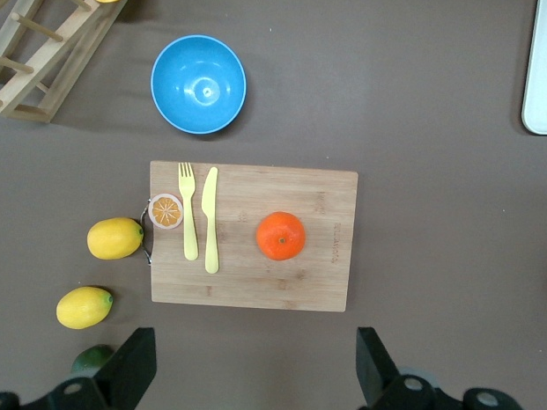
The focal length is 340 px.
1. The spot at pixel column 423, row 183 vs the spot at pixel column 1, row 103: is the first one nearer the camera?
No.
